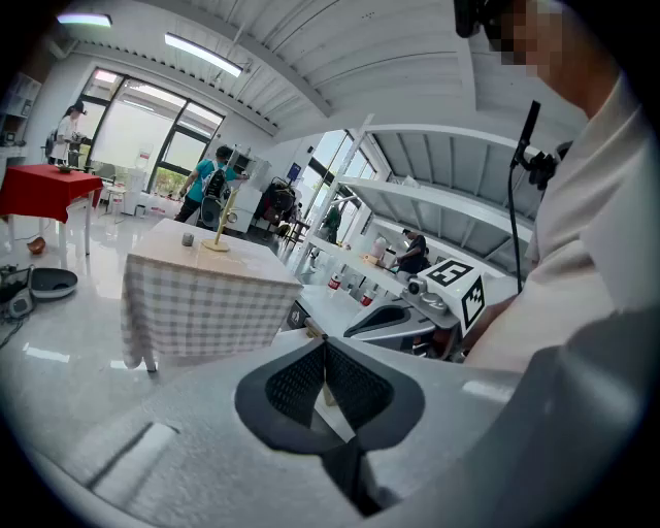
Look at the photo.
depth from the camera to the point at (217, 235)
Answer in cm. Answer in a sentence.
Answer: The camera sees the point at (217, 235) at a depth of 75.1 centimetres.
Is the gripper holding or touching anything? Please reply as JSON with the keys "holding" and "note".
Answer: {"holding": null, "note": "No object is clearly held; the dark textured jaws are in the foreground"}
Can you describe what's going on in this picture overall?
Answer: This is a fisheye view of a bright, white indoor workspace with a sloped ceiling, big windows and a shiny floor. Several people are busy around the room, and there are tables with cloths on them, one checked and one red. A person in a light shirt stands close by on the right, with a gripper's dark jaws in the foreground.
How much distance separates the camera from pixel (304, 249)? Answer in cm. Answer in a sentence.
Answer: Relative to the camera, pixel (304, 249) sits at a depth of 100.9 centimetres.
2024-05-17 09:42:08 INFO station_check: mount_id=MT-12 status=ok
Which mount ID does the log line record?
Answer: MT-12
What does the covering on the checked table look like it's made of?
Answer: Fabric, or something cloth-like
